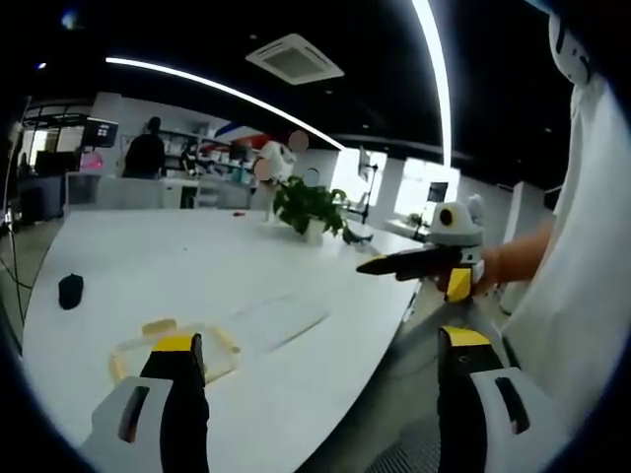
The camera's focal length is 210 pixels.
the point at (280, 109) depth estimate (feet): 13.4
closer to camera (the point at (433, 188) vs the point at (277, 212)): point at (277, 212)
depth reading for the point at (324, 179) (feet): 19.9
